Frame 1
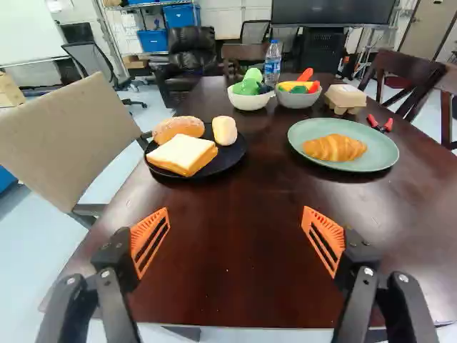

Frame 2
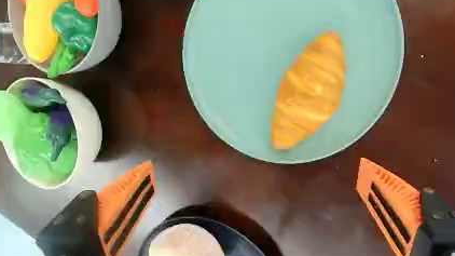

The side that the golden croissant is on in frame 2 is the right.
